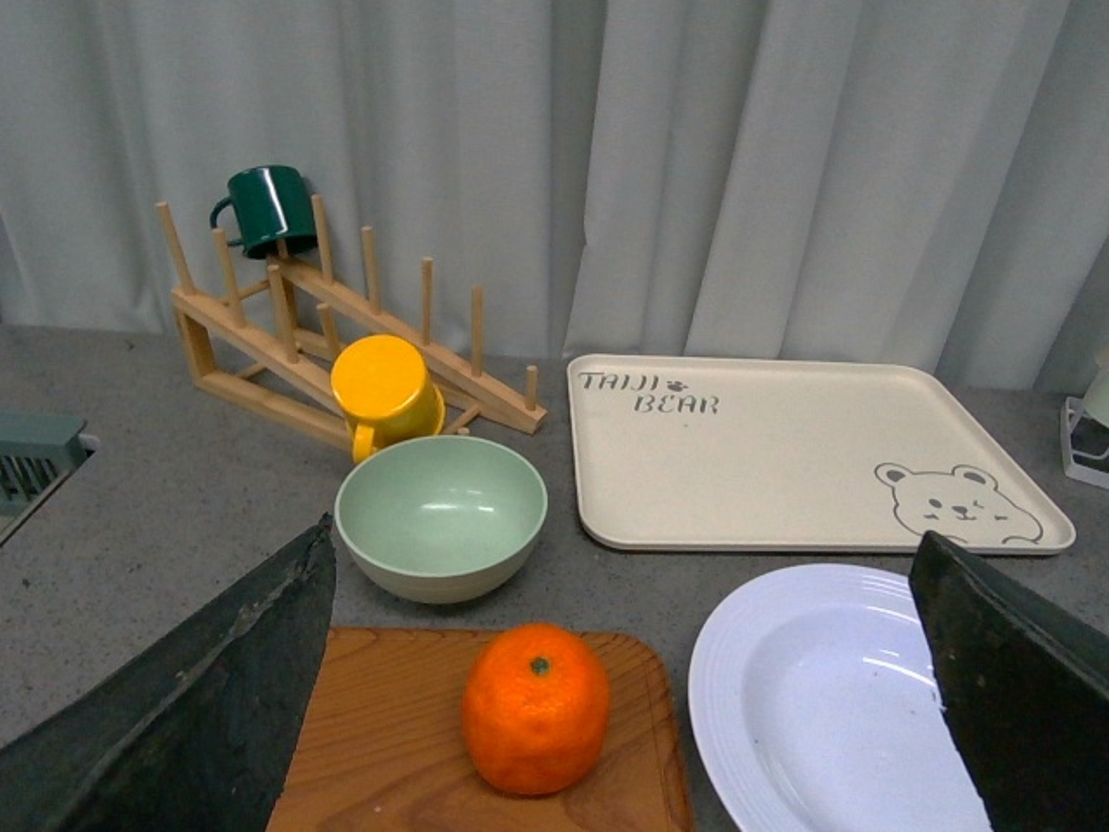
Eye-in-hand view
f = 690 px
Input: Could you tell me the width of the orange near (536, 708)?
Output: ~6.8 cm
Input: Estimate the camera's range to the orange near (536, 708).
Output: ~30.4 cm
